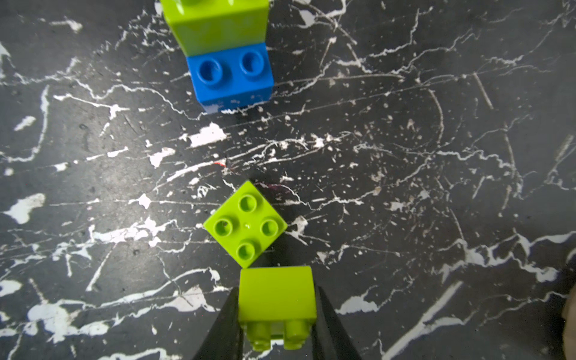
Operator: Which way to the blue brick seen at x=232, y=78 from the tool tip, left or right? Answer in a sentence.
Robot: Relative to the gripper, the blue brick seen at x=232, y=78 is on the left.
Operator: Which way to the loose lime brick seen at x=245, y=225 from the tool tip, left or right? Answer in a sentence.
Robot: Relative to the gripper, the loose lime brick seen at x=245, y=225 is on the left.
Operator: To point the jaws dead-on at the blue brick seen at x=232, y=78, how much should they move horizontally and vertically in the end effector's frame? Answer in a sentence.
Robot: To center the blue brick seen at x=232, y=78 on the tool axis, the gripper moves 0.8in to the left and 3.4in up.
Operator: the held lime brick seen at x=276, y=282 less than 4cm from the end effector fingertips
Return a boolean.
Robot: True
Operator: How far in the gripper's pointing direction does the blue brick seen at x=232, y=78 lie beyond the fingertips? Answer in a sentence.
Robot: To be level with the blue brick seen at x=232, y=78, the gripper must still advance 1.0in.
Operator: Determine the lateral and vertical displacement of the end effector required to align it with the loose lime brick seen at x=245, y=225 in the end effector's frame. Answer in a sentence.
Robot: In the gripper frame, pointing the fingers straight at the loose lime brick seen at x=245, y=225 calls for a shift of 0.7in to the left and 0.9in up.
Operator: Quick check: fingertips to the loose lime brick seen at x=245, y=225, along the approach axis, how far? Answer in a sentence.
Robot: The axial distance from the jaws to the loose lime brick seen at x=245, y=225 is 0.8in.
